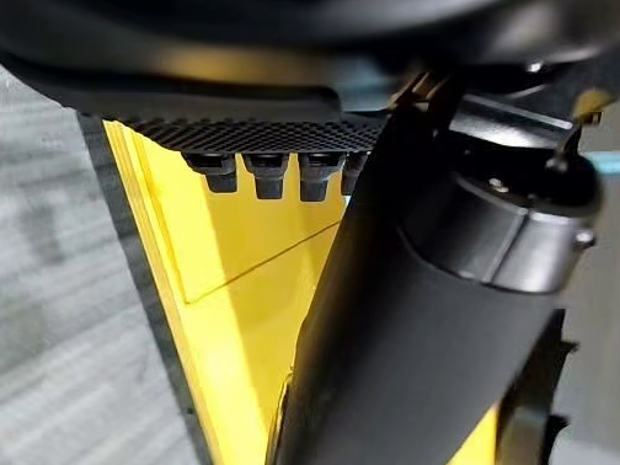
Which is at less depth: the surface at (124, 372) or the surface at (518, 364)?
A. the surface at (124, 372) B. the surface at (518, 364)
Answer: B
Out of the surface at (416, 294) and the surface at (70, 267), which is closer in?
A. the surface at (416, 294) B. the surface at (70, 267)
Answer: A
Of the surface at (321, 183) and the surface at (85, 369), which has the smaller depth?
A. the surface at (85, 369) B. the surface at (321, 183)
Answer: B
Estimate depth: the surface at (276, 180).
A. 10.4cm B. 19.0cm C. 34.8cm
Answer: B
